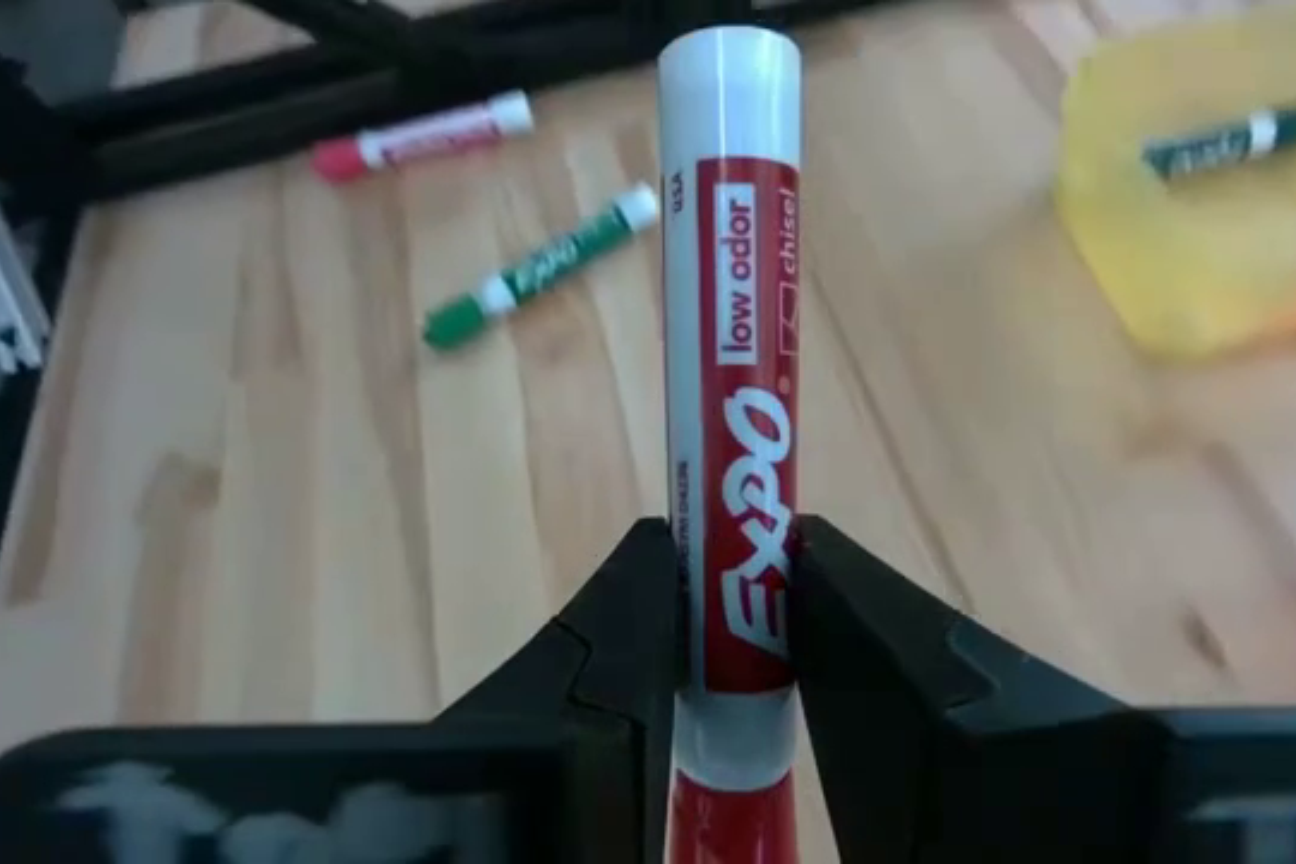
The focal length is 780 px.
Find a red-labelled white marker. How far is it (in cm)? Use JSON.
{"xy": [469, 128], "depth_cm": 42.2}
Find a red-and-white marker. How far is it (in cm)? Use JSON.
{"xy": [730, 68], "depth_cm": 8.8}
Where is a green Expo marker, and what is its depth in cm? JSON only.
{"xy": [608, 229], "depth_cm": 36.5}
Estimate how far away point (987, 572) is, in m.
0.277
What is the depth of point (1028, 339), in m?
0.325
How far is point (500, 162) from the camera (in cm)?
42.2
